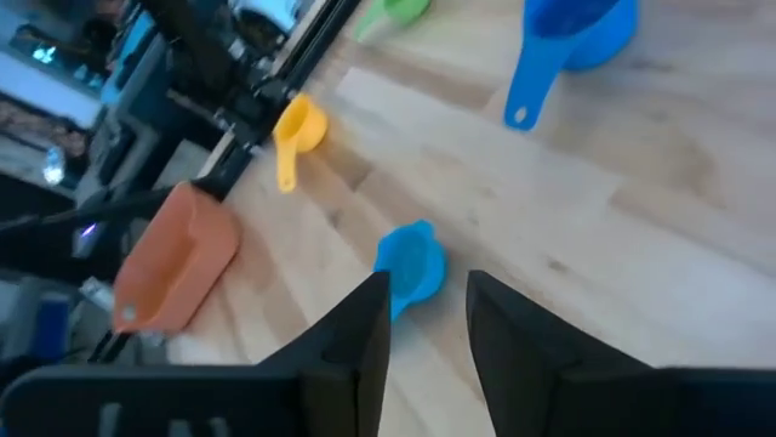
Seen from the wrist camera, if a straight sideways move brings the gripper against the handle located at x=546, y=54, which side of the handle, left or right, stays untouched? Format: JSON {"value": "right"}
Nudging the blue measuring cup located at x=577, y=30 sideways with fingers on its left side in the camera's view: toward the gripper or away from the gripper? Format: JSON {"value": "away from the gripper"}
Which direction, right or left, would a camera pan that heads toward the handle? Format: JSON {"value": "right"}
